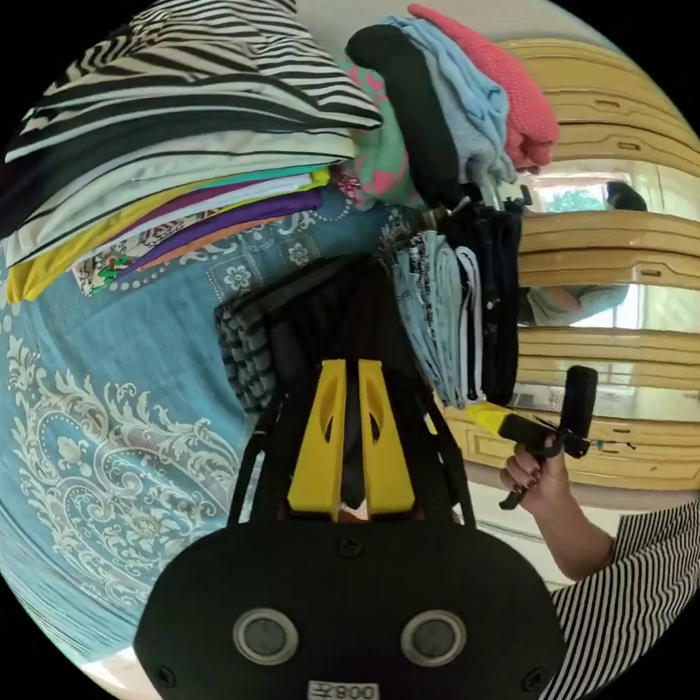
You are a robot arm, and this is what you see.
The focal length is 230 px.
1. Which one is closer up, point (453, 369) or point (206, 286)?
Between point (453, 369) and point (206, 286), the one more in the foreground is point (206, 286).
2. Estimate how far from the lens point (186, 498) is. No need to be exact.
The image puts point (186, 498) at a depth of 0.35 metres.
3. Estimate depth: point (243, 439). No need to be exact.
The camera depth at point (243, 439) is 0.43 metres.
